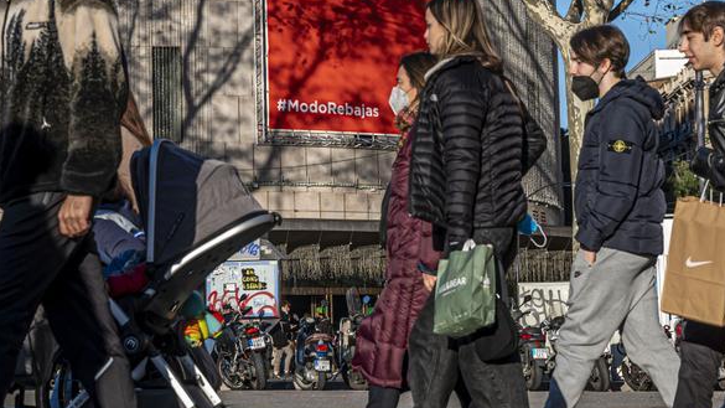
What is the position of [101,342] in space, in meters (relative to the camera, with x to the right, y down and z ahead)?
(-0.91, 0.48, 6.09)

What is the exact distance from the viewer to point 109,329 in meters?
6.09

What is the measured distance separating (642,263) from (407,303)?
42.9 inches

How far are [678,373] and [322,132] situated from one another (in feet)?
103

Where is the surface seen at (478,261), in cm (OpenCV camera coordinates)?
(45, 22, 673)

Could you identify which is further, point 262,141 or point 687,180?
point 687,180

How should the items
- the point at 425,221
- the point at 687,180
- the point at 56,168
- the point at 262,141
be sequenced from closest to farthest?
the point at 56,168, the point at 425,221, the point at 262,141, the point at 687,180

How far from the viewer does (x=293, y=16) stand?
126 ft

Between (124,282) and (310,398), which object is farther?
(310,398)

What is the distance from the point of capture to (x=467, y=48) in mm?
7186

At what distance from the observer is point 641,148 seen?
7.72 m

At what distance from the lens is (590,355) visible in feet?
25.0

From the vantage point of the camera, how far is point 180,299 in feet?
21.7

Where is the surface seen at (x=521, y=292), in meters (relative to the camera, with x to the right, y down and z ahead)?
(2.58, 1.43, 28.35)

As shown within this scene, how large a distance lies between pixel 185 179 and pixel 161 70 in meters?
32.8

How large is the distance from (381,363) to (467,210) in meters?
0.96

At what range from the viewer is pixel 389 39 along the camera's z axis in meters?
38.2

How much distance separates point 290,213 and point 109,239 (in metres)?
32.2

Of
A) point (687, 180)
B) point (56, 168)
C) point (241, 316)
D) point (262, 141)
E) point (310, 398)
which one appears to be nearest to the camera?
point (56, 168)

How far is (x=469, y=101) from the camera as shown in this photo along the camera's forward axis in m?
6.98

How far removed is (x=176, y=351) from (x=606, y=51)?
2521 millimetres

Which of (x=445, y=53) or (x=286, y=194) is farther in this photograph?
(x=286, y=194)

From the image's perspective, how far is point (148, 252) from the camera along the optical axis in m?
6.61
